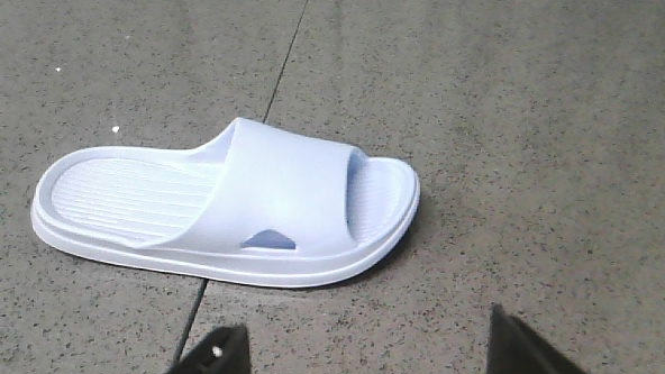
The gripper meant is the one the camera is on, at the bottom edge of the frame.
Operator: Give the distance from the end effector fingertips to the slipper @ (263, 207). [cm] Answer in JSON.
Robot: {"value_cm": 20.9}
